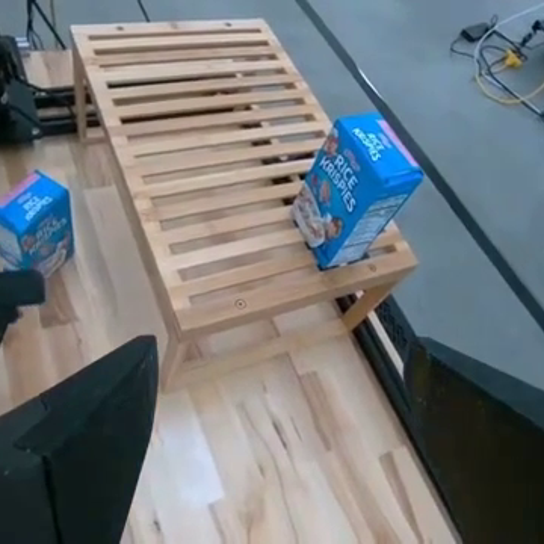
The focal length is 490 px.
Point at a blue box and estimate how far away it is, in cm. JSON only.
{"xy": [364, 176], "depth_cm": 37.9}
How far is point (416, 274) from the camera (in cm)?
176.8
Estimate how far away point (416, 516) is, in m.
0.532
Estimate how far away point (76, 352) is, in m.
0.543
